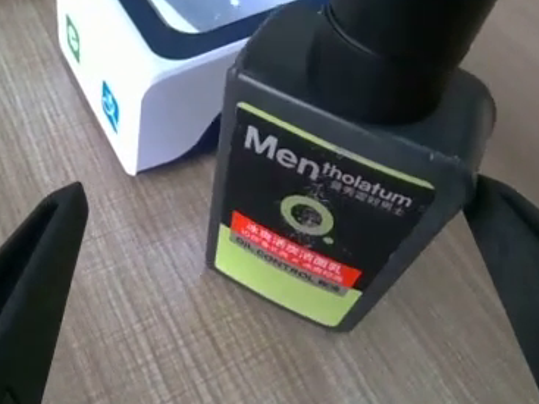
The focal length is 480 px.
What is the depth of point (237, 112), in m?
0.115
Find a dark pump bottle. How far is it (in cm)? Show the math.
Position in the image: (357, 113)
Endpoints: (222, 113), (482, 152)
Apparent span = √((482 - 222)² + (152 - 113)²) = 263 px
Actual span ≈ 6.1 cm
Depth = focal length × actual span / apparent span = 480 × 6.1 / 263 = 11.1 cm
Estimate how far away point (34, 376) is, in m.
0.091
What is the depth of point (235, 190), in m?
0.139
